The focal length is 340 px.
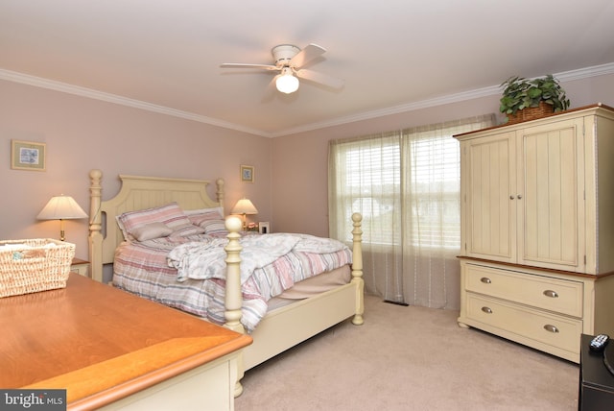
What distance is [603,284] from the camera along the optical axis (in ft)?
7.93

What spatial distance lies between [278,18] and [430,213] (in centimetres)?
262

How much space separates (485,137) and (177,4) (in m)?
2.59

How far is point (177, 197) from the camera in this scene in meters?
4.14

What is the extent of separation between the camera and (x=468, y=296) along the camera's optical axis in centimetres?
313

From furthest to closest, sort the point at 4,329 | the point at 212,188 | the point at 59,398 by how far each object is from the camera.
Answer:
the point at 212,188, the point at 4,329, the point at 59,398

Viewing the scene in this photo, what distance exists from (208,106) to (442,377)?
3.56 metres

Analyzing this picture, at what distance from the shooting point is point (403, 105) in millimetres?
4027

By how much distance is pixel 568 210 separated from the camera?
2.45 metres

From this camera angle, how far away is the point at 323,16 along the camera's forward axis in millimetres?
2166

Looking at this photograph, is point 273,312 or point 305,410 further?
point 273,312

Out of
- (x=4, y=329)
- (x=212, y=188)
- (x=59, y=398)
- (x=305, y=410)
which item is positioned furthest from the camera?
(x=212, y=188)

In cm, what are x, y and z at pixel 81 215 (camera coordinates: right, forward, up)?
(-203, 307, -9)

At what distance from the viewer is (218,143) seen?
471cm

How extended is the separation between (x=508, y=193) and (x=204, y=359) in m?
2.85

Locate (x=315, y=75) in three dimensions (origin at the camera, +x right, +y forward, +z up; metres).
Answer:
(0.06, 2.57, 0.98)

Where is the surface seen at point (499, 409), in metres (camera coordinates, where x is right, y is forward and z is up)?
(1.09, 1.93, -1.15)

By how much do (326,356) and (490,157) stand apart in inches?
84.4

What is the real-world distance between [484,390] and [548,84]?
2.28 m

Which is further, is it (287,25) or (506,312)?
(506,312)

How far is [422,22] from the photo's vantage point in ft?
7.38

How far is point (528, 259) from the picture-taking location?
2.69m

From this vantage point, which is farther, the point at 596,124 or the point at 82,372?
the point at 596,124
